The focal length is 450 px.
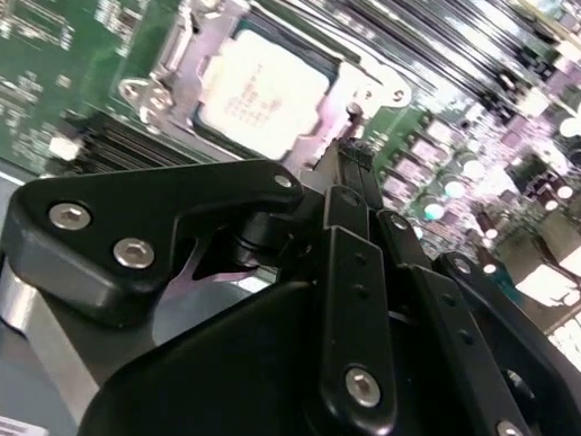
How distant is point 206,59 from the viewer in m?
0.167

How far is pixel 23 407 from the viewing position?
0.144m

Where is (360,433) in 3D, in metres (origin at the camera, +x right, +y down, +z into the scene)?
(0.009, 0.028, 0.060)

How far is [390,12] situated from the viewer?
0.519 feet

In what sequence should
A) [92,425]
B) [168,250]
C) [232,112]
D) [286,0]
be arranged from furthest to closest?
[232,112] > [286,0] > [168,250] > [92,425]

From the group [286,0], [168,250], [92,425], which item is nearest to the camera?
[92,425]

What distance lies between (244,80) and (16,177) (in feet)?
0.387

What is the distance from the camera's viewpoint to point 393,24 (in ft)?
0.527

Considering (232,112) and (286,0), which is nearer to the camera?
(286,0)

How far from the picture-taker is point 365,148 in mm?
158

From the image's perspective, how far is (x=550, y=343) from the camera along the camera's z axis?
10.0cm

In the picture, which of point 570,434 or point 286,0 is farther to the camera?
point 286,0

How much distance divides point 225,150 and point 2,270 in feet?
0.404

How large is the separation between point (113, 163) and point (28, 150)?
0.040 m

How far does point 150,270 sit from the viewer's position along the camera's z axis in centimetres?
7.2

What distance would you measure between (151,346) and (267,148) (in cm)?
12.4

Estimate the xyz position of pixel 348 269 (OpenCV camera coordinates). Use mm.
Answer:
(11, 10, 88)

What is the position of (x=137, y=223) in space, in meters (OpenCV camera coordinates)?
(-0.027, 0.001, 0.079)

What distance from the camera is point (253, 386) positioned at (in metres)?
0.066

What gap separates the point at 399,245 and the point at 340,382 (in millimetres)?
56

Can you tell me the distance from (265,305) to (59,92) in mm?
156

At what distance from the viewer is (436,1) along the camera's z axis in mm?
155

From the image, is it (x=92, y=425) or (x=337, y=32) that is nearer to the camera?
(x=92, y=425)
